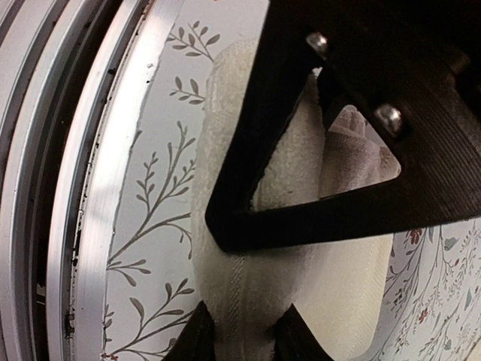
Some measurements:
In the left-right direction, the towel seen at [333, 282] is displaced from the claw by 4.3 centimeters to the right.
